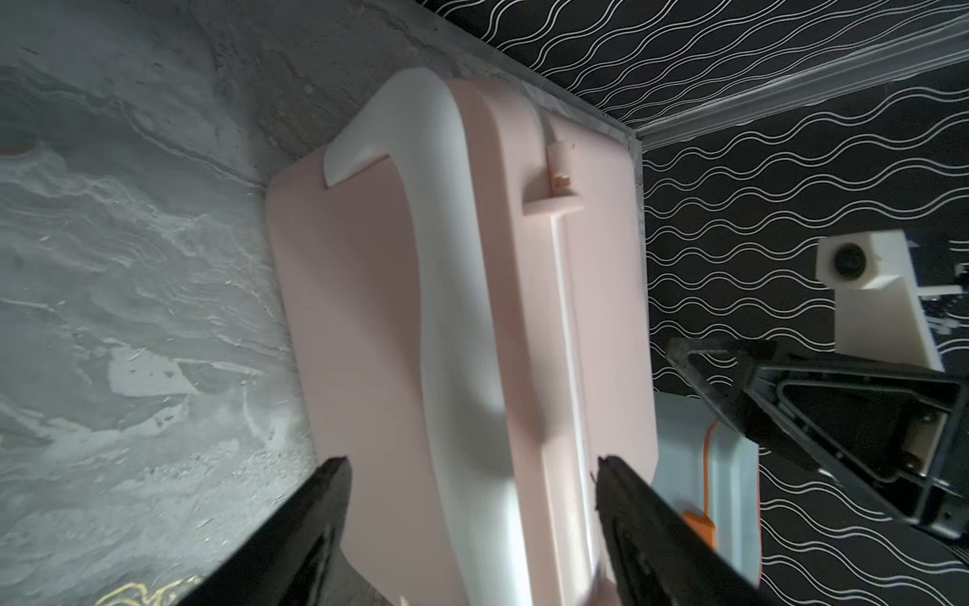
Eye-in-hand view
the curved white handle located at <409, 124> left-right relation to gripper ... Left
Aim at the curved white handle located at <409, 124> image vertical direction ... Up
